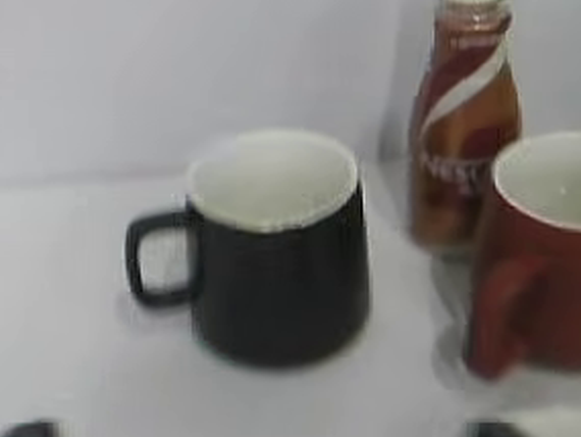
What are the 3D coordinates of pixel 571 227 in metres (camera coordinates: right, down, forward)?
(0.118, 0.004, 0.429)

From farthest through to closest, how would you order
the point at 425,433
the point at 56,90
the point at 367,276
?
the point at 56,90 > the point at 367,276 > the point at 425,433

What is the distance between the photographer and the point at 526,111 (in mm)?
629

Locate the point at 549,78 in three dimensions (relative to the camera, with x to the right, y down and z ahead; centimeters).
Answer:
(15.6, -8.4, 61.6)

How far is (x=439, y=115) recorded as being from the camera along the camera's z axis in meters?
0.507

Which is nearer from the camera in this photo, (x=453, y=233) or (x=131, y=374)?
(x=131, y=374)

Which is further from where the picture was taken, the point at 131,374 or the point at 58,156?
the point at 58,156

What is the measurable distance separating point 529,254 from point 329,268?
0.286 ft

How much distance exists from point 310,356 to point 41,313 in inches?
5.83

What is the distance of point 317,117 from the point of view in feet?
2.029

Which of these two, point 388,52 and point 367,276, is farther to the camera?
point 388,52

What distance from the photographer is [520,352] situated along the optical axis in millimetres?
460

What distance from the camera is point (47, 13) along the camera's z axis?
56.3 cm

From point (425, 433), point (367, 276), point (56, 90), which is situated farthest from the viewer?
point (56, 90)

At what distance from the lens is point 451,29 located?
48.9 cm

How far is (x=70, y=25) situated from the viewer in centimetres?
56.8

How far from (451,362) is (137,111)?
248 millimetres

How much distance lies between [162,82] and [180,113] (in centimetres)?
2.3

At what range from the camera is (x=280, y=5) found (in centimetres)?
57.2

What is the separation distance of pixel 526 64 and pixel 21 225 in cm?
31.6

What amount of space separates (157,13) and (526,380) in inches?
11.16

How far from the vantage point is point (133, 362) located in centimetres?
48.9

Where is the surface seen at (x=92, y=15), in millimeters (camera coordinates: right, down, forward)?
(-113, -115, 566)
